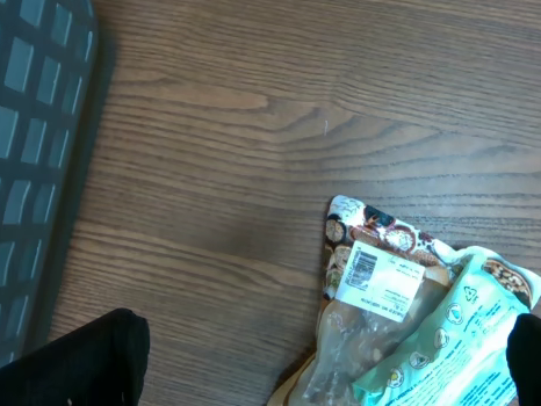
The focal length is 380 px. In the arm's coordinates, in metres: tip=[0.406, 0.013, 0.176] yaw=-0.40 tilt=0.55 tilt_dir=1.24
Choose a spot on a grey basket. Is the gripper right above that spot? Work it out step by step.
Grey basket: pixel (23, 29)
Going straight down, the gripper lands at: (331, 271)
Gap right in the image ≈ -0.156 m
Gap up in the image ≈ 0.126 m
Image right, in the arm's axes = (cos(yaw), sin(yaw)) = (cos(-0.40), sin(-0.40)) = (0.921, -0.389)
Image up, in the arm's axes = (-sin(yaw), cos(yaw)) = (0.389, 0.921)
Move = gap right × image right + gap up × image up = -0.156 × (0.921, -0.389) + 0.126 × (0.389, 0.921) = (-0.095, 0.177) m
New position = tip + move = (0.406, 0.013) + (-0.095, 0.177) = (0.311, 0.190) m
Length of the move = √((-0.095)² + 0.177²) = 0.201 m
Lined up (within 0.02 m)? 0.201 ≥ 0.02, so no
